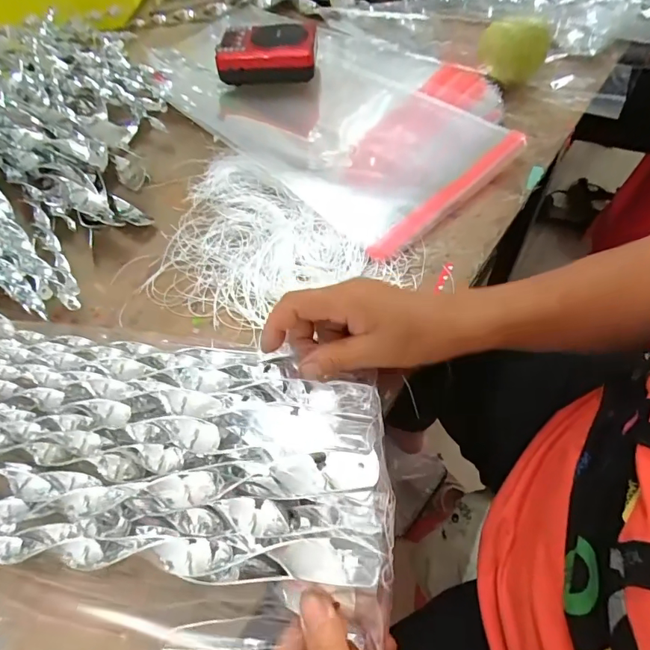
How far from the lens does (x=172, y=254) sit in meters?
0.43

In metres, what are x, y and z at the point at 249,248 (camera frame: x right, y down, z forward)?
(-0.069, -0.071, 0.423)

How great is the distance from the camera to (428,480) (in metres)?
0.95

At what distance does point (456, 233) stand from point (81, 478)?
1.182 feet

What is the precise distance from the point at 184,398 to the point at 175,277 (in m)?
0.16

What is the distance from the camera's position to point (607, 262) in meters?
0.33

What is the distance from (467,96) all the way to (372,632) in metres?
0.54

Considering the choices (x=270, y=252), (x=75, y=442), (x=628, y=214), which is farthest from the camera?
(x=628, y=214)

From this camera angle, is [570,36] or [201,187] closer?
[201,187]

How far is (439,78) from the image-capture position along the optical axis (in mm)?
562

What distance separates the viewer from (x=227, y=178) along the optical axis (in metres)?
0.48

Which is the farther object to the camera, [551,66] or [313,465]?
[551,66]

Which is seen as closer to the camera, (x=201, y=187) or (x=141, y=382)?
(x=141, y=382)

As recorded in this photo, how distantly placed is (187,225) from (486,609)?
0.41m

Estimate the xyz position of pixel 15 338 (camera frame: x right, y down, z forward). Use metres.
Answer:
(-0.232, 0.010, 0.343)

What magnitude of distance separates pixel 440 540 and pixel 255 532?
1.067 ft

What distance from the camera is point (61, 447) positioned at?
28.9 cm

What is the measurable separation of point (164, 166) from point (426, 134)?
0.997ft

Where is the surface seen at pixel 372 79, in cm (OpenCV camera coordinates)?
(6.2, -32.1, 59.8)

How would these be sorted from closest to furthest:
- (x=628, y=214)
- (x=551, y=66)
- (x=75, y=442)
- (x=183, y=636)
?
(x=183, y=636) < (x=75, y=442) < (x=551, y=66) < (x=628, y=214)

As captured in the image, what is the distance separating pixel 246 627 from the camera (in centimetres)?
24.9

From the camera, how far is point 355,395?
30.0 centimetres

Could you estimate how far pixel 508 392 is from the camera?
508mm
